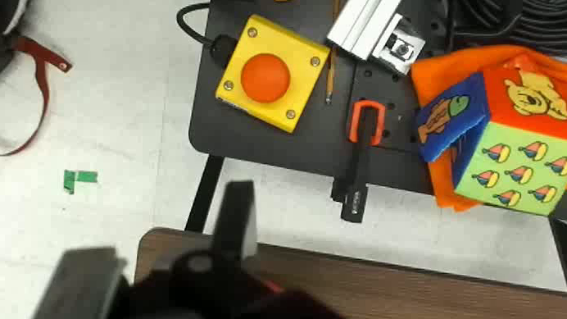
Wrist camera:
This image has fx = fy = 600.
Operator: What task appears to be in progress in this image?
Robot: Unclear; possibly approaching items on a table
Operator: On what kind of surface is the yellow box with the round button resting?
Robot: It is resting on a dark, flat tabletop with holes in it.
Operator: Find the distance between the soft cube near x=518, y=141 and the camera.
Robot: Somewhere near 0.44 m.
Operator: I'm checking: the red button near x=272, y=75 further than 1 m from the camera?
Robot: no
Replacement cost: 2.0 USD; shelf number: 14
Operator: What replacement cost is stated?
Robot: The stated replacement cost is 2.0 USD.
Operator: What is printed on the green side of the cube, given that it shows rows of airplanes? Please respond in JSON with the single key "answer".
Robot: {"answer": "The green side shows rows of sailboats, not airplanes."}
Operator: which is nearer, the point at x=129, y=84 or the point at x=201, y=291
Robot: The point at x=201, y=291 is closer.
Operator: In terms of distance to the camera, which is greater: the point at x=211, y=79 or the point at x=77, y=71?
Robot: The point at x=77, y=71, by depth.
